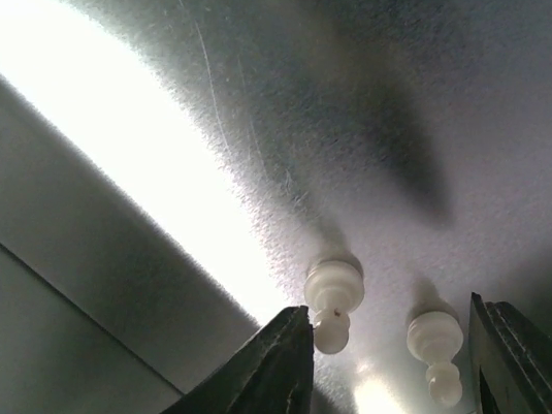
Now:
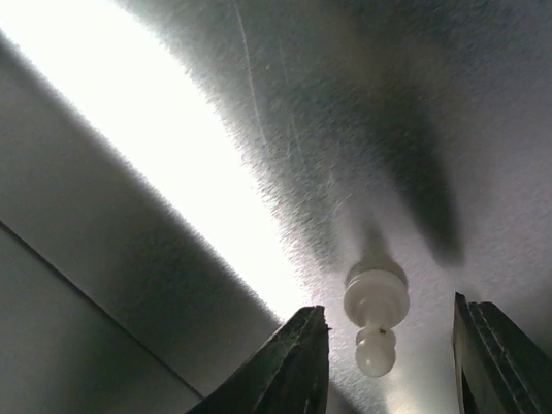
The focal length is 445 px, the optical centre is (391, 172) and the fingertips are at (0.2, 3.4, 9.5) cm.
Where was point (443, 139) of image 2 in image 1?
[390, 139]
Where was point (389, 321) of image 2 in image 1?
[345, 306]
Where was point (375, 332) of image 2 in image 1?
[329, 315]
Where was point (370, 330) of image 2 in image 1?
[326, 313]
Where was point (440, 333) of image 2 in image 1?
[394, 317]
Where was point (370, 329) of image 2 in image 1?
[325, 312]
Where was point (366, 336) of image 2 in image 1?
[322, 318]
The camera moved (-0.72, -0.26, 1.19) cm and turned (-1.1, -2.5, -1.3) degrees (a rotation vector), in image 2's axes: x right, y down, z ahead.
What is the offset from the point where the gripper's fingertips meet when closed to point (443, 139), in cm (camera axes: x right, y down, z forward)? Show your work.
Match in image 1: (390, 139)
Lens distortion: small
With the camera's turn undone = (390, 139) rotated by (1.1, 2.5, 1.3) degrees = (410, 131)
Shift in x = 410 - 443 = -33 px
Pixels from centre = 410 - 391 = 19 px
Depth = (focal length · move right - pixels from centre · move ahead) / shift = (445 · (-0.72) - 19 · 1.19) / (-33) = (-320.4 - 22.61) / (-33) = -343.01 / (-33) = 10.4 cm
Right of the camera = (x - centre x) · depth / focal length = (443 - 391) · 10.4 / 445 = 1.2 cm
Down from the camera = (y - centre y) · depth / focal length = (139 - 172) · 10.4 / 445 = -0.8 cm
Offset = (right, down, depth) - fingertips = (1.2, -0.8, 10.4) - (0.2, 3.4, 9.5) = (1.0, -4.2, 0.9) cm
If I closed now, would that point be between the fingertips? no
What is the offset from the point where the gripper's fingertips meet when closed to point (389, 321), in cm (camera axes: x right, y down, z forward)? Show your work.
Match in image 1: (345, 306)
Lens distortion: small
With the camera's turn undone = (345, 306) rotated by (1.1, 2.5, 1.3) degrees = (362, 295)
Shift in x = 362 - 389 = -27 px
Pixels from centre = 362 - 391 = -29 px
Depth = (focal length · move right - pixels from centre · move ahead) / shift = (445 · (-0.72) - (-29) · 1.19) / (-27) = (-320.4 - (-34.51)) / (-27) = -285.89 / (-27) = 10.6 cm
Right of the camera = (x - centre x) · depth / focal length = (389 - 391) · 10.6 / 445 = 0.0 cm
Down from the camera = (y - centre y) · depth / focal length = (321 - 172) · 10.6 / 445 = 3.5 cm
Offset = (right, down, depth) - fingertips = (0.0, 3.5, 10.6) - (0.2, 3.4, 9.5) = (-0.2, 0.1, 1.1) cm
If I closed now, would that point be between the fingertips? maybe
